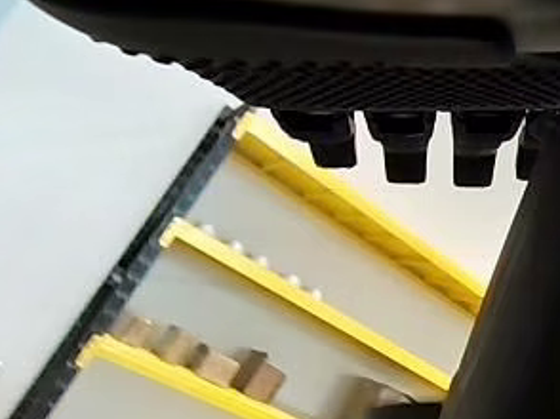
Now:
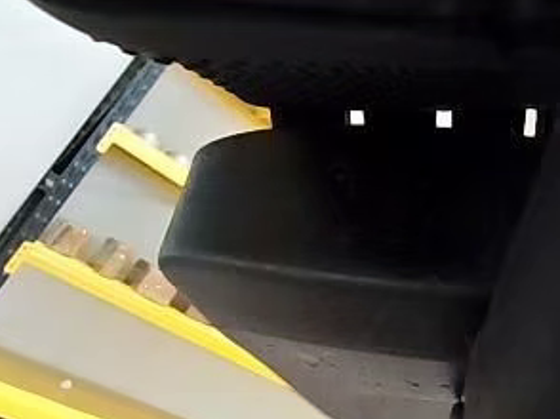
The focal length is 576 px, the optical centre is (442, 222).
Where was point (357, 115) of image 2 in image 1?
on the gripper
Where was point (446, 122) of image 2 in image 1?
on the gripper
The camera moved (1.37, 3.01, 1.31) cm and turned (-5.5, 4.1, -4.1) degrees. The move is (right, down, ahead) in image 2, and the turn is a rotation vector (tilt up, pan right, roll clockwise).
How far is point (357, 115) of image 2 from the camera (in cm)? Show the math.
Same point in image 1: it moves with the camera, so can't triangulate
Depth ≈ 9.8 cm
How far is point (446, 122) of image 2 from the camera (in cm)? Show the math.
Same point in image 1: it moves with the camera, so can't triangulate
Depth ≈ 9.8 cm
